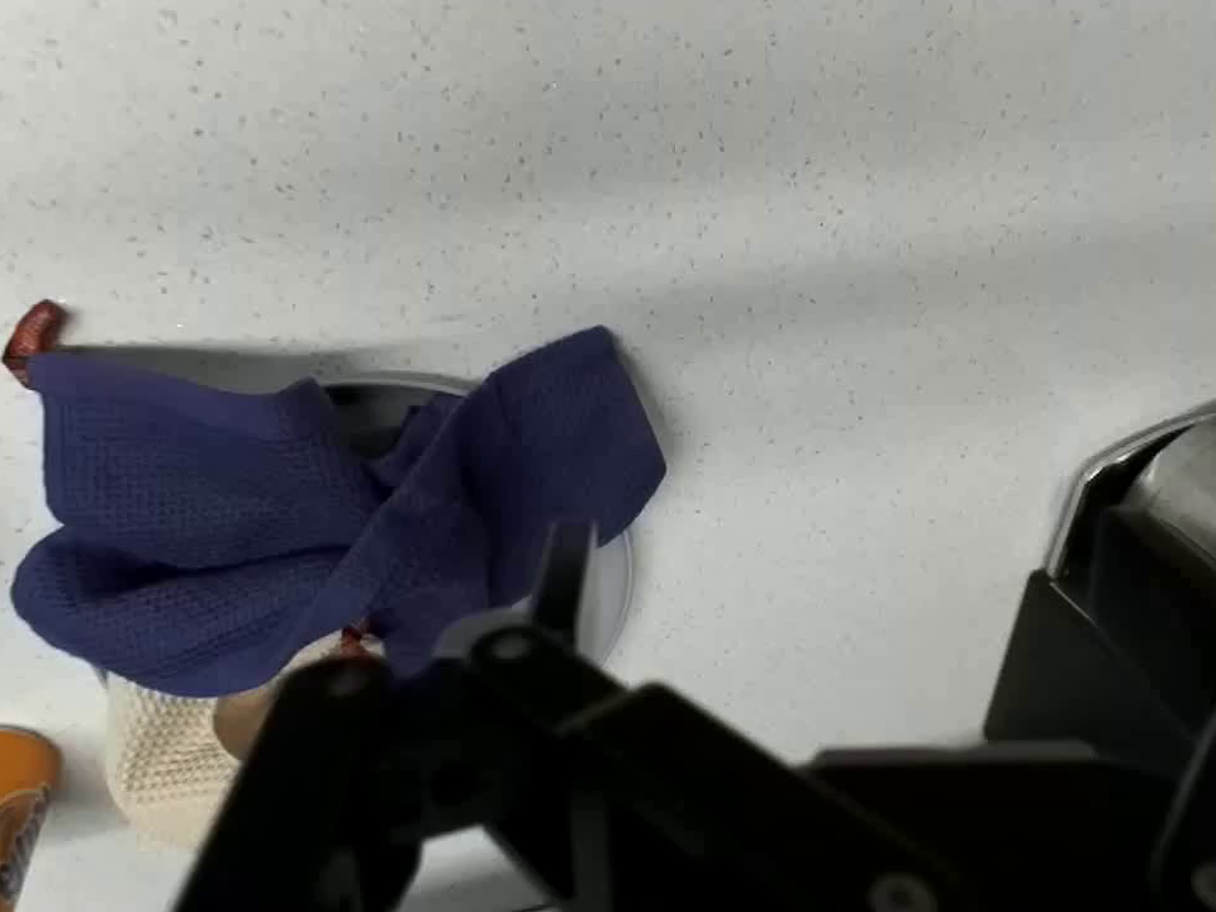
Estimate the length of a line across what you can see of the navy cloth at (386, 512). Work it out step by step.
Real size: about 24.9 cm
Endpoints: (62, 527), (646, 501)
Apparent size = sqrt((646 - 62)^2 + (527 - 501)^2) = 585 px
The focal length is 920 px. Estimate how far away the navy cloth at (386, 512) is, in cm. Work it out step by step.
Depth = focal length * real size / apparent size = 920 * 24.9 / 585 = 39.2 cm
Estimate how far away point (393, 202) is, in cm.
38.2
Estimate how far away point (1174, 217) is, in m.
0.495
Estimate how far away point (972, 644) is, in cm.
64.8
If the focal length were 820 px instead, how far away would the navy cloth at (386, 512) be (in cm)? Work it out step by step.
Depth = focal length * real size / apparent size = 820 * 24.9 / 585 = 34.9 cm
